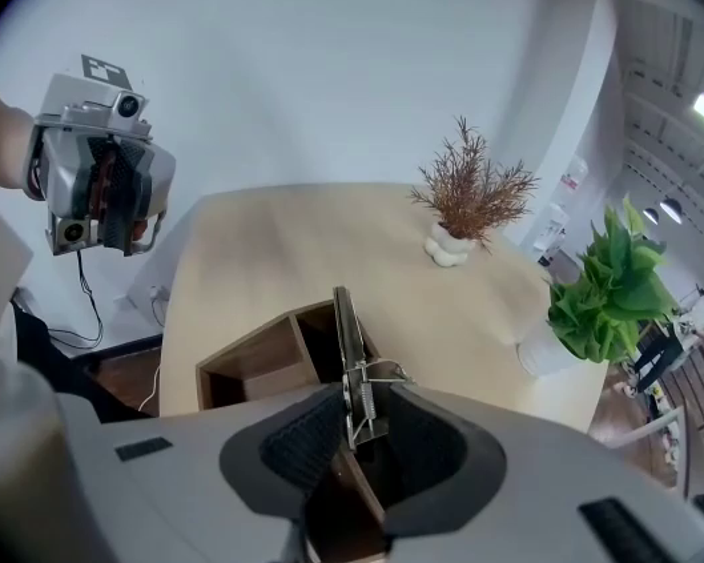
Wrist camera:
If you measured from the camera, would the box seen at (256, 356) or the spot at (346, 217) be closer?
The box seen at (256, 356) sits closer.
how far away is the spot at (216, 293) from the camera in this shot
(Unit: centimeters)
Looks like 31.0 cm.
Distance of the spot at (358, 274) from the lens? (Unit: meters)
That's 0.382 m.
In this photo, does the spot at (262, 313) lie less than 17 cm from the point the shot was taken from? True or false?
False
